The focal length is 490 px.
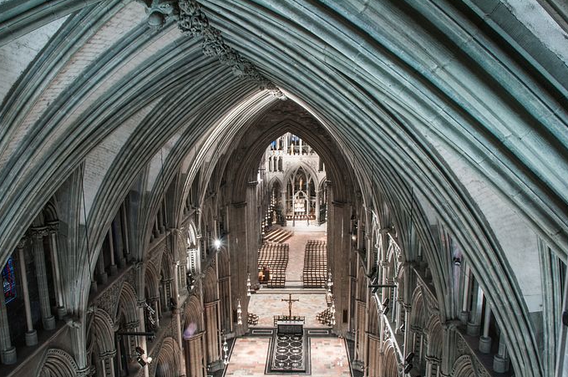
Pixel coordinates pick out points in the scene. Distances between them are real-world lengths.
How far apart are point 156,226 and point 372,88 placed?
535 inches

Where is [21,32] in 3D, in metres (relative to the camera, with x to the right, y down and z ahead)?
(-3.43, -2.04, 6.49)

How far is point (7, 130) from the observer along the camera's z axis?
786 centimetres

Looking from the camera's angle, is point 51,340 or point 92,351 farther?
point 92,351

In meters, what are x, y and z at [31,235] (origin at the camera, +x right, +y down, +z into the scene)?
(-5.60, 1.04, 11.01)

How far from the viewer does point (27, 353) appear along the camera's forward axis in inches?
400

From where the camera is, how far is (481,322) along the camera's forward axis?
10142 millimetres

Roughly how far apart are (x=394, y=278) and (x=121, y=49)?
11310mm

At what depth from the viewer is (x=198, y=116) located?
628 inches

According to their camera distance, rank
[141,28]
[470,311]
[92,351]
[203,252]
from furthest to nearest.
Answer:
[203,252] → [92,351] → [470,311] → [141,28]

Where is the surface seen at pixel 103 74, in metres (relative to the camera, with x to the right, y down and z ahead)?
(-3.30, -2.08, 9.09)

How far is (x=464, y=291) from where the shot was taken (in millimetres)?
10308

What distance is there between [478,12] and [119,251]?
44.2 ft

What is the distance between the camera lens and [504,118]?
383 centimetres

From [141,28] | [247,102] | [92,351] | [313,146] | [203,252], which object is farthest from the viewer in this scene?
[313,146]

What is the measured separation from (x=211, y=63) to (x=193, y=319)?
45.3ft

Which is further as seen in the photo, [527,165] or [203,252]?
[203,252]

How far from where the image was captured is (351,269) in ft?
88.6

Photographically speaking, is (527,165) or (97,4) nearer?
(527,165)

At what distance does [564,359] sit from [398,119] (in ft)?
15.6

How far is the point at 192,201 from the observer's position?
21426 mm

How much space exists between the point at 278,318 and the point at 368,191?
11.4m

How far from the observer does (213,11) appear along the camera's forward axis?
22.8ft
